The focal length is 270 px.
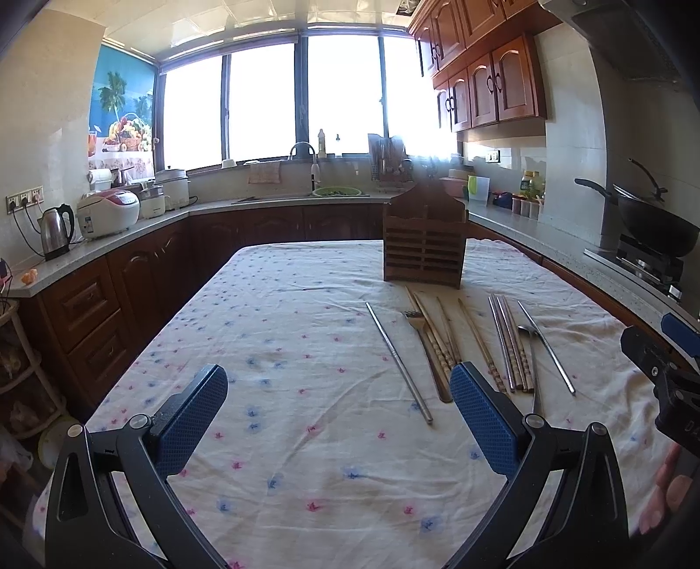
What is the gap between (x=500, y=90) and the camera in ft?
2.841

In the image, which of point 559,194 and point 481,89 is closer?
point 559,194

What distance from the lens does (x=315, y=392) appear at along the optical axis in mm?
239

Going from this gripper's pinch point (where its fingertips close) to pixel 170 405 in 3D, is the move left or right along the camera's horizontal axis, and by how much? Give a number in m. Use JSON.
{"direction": "left", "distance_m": 0.054}

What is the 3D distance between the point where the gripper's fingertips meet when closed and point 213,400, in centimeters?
6.3

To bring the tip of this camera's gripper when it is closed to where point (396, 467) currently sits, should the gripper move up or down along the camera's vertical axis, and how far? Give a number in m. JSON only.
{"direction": "down", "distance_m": 0.096}

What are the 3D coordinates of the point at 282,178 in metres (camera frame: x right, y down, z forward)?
(-0.399, -0.802, 1.846)

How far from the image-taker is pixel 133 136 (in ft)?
4.743

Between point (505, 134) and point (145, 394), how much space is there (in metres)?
1.854

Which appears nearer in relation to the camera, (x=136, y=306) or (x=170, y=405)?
(x=170, y=405)

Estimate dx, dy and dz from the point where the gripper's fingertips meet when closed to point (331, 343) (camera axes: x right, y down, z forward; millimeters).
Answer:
(-6, 31, 182)

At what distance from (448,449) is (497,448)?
0.457 feet

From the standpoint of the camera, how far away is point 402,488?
0.472ft

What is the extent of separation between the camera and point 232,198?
6.212 feet

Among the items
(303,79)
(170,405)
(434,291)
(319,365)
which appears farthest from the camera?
(303,79)

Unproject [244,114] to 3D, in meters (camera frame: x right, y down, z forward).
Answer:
(-0.771, -1.447, 1.821)

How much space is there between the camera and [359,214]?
1446mm

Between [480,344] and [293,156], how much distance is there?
1.997m

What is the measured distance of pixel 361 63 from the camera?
1654mm

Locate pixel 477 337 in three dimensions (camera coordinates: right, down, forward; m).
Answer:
(0.178, 0.063, 0.305)

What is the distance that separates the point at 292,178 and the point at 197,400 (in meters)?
1.976

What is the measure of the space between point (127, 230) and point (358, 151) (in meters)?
1.719

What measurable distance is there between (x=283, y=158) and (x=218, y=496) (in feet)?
7.215

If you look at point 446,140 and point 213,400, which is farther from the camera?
point 446,140

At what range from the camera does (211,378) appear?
0.294 feet

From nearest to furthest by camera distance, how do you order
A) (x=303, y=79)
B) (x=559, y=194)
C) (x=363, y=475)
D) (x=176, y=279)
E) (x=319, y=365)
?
1. (x=363, y=475)
2. (x=319, y=365)
3. (x=559, y=194)
4. (x=176, y=279)
5. (x=303, y=79)

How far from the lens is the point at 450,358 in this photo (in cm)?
26.8
